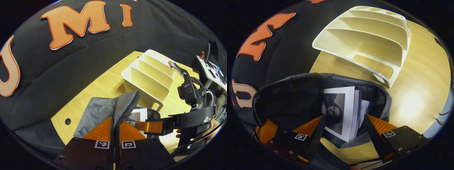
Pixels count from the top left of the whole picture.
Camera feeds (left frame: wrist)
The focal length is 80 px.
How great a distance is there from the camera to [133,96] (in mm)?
134

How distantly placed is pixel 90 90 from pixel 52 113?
0.378m

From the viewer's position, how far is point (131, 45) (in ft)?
2.319

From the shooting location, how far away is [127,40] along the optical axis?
62.3 centimetres

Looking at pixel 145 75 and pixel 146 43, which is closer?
pixel 145 75

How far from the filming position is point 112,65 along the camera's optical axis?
705mm

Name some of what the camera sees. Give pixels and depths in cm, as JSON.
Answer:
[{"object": "worktop", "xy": [100, 87], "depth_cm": 58.7}, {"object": "schoolbag", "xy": [125, 104], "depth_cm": 13.4}, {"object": "white bookshelf", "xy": [148, 79], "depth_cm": 38.1}]

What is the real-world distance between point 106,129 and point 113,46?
0.621m

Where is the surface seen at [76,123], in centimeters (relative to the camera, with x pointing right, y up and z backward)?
(-23.8, -27.7, -42.3)

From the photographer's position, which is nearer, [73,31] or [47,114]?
[73,31]

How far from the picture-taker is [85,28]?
31.0 centimetres

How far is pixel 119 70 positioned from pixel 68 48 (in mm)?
448

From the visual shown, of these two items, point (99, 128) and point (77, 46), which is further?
point (77, 46)

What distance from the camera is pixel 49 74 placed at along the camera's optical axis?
0.323 meters

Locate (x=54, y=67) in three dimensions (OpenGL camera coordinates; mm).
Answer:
(-302, 105, -326)

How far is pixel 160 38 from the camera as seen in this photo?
848mm

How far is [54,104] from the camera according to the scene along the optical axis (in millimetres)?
439

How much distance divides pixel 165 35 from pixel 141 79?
1.020 m
